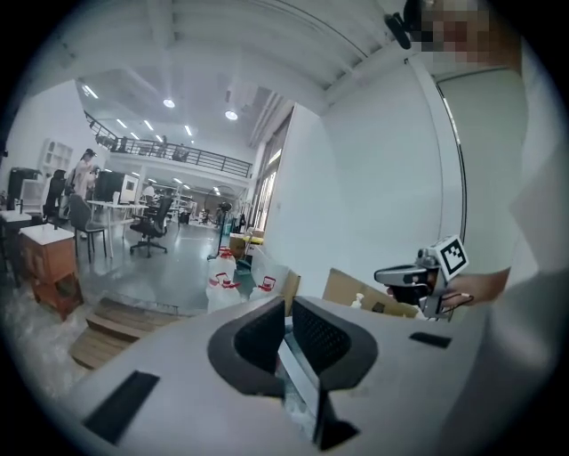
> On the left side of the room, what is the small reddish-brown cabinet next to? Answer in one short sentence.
The small reddish-brown cabinet is next to a dark chair.
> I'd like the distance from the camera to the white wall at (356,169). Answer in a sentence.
The distance between the lens and the white wall at (356,169) is 0.89 m.
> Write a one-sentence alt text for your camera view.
Fisheye view past dark gripper jaws into a bright, open workspace with desks and chairs, while a person on the right holds a device bearing a black-and-white square marker.
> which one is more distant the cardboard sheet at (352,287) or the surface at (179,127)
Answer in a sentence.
Of the cardboard sheet at (352,287) and the surface at (179,127), the camera is farther from the surface at (179,127).
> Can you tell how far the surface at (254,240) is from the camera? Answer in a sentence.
The surface at (254,240) sits 2.46 m from the camera.
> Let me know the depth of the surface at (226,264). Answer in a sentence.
The surface at (226,264) is at a depth of 1.32 m.
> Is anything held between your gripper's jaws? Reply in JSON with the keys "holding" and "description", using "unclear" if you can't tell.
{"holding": "unclear", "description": "a pale strip is visible between the dark jaws, but it is not clear whether they are gripping it"}
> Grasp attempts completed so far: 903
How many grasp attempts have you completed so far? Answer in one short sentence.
I have completed 903 grasp attempts so far.
